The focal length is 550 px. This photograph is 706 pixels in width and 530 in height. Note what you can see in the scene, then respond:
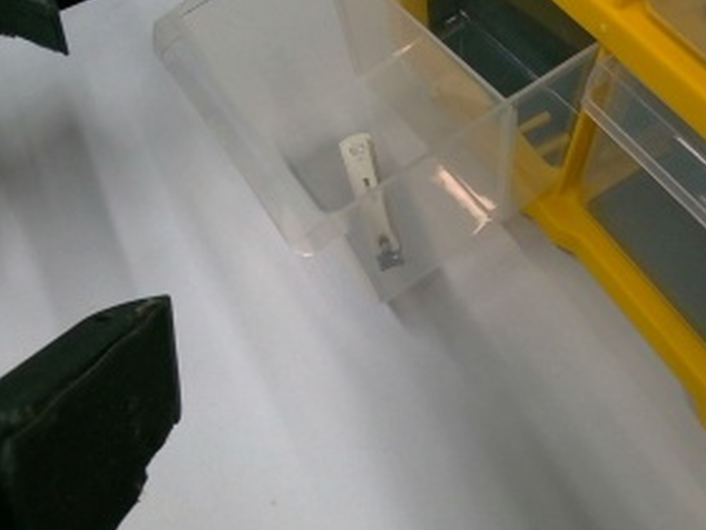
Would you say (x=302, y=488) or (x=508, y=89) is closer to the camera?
(x=302, y=488)

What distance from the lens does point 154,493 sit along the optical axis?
0.766 feet

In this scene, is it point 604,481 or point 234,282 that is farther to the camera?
point 234,282

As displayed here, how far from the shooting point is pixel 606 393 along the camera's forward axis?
0.725ft

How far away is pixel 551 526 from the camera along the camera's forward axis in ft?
0.666

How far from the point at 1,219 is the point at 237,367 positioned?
0.551ft

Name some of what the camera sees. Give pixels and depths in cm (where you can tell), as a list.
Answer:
- small pale metal strip [373,202]: 16.1 cm
- pulled-out clear plastic drawer [272,74]

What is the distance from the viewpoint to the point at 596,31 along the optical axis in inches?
6.28

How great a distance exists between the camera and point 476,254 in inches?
10.13

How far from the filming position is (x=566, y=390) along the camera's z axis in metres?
0.224

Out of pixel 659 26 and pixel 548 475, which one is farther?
pixel 548 475

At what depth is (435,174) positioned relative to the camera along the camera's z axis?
0.170 meters

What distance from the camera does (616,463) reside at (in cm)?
20.9

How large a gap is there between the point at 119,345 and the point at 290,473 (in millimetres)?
174

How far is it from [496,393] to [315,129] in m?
0.161

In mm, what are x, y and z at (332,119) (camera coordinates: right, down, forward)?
(-10, -77, 290)

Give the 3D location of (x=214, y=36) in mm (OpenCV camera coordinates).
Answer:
(-55, -91, 223)

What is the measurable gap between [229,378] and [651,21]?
21.0 centimetres
